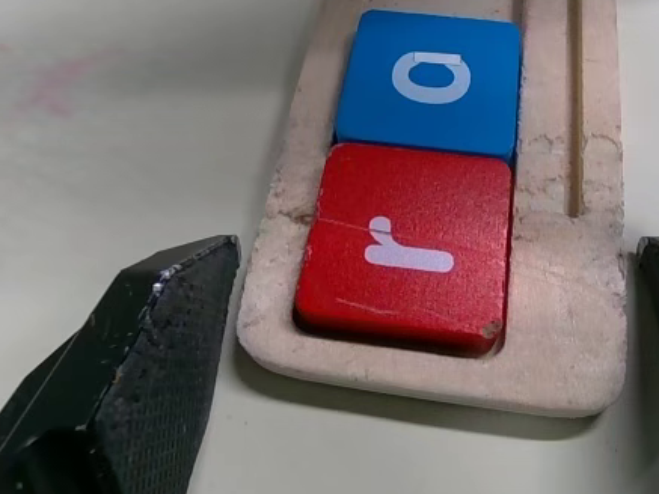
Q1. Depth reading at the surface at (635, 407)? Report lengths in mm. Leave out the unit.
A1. 98

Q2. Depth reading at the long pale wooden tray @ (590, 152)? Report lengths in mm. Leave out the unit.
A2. 108

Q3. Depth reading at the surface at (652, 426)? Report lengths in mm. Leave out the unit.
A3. 96

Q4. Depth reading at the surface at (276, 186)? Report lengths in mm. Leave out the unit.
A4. 113

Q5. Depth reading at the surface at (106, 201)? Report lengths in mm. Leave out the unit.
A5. 133

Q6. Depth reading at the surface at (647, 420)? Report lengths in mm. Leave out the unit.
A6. 97

